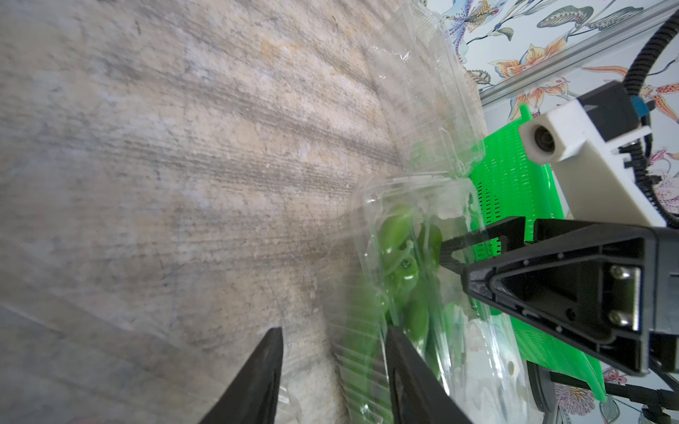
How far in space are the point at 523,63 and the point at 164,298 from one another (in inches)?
32.06

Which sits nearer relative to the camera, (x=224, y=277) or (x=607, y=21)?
(x=224, y=277)

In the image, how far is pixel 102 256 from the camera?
8.7 cm

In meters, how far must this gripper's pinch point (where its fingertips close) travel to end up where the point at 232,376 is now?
0.054

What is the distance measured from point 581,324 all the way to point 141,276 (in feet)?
0.675

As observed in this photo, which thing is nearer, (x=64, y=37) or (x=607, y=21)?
(x=64, y=37)

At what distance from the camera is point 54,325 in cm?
7.6

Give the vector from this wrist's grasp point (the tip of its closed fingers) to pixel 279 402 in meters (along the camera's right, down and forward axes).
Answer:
(-0.029, 0.042, 0.025)

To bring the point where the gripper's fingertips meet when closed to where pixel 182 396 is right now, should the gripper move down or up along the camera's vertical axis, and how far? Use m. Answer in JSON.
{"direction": "down", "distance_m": 0.020}

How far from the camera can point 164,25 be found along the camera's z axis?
0.386 feet

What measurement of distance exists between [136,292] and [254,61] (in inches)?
5.27

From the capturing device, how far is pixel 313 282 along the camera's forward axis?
14.9 cm

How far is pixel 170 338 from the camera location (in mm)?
96

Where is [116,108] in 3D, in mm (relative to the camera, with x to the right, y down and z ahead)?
(-91, -38, 98)

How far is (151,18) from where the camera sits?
11.5cm

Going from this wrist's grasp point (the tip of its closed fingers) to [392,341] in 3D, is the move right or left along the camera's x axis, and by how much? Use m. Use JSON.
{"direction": "right", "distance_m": 0.020}

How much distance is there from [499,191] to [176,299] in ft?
1.282

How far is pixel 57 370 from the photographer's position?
7.5 centimetres

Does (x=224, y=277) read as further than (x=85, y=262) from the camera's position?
Yes

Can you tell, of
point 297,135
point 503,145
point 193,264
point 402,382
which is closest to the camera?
point 402,382

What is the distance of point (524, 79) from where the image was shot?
62.0cm

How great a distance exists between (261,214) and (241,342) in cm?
6.0

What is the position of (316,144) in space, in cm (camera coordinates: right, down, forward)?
(-1.5, -4.3, 17.5)

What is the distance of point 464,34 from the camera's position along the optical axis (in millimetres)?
489

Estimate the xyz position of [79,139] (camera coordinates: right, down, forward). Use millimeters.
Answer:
(-96, -24, 89)

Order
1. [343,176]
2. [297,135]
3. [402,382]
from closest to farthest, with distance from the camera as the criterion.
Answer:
1. [402,382]
2. [297,135]
3. [343,176]
